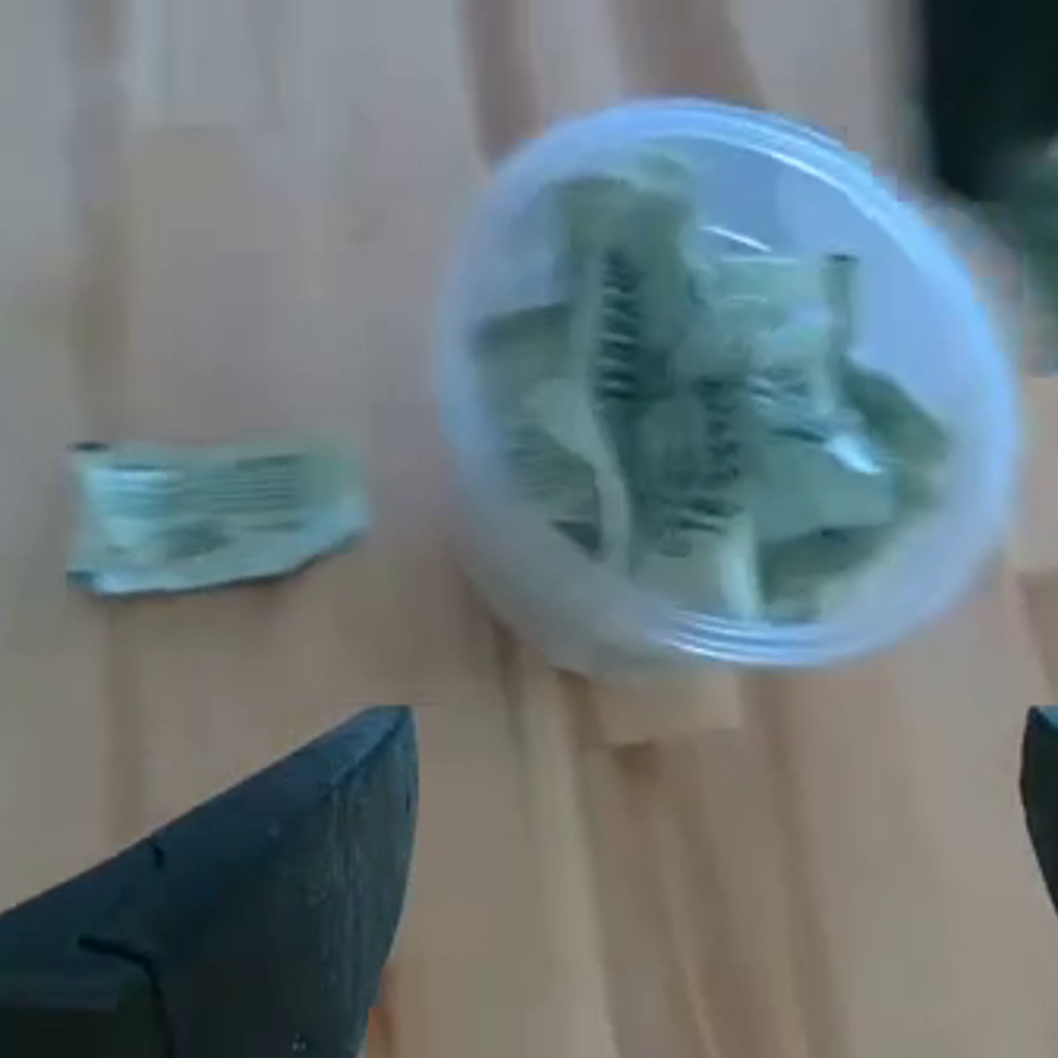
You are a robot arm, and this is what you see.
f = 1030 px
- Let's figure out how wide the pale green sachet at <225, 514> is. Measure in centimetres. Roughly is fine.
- roughly 3 centimetres
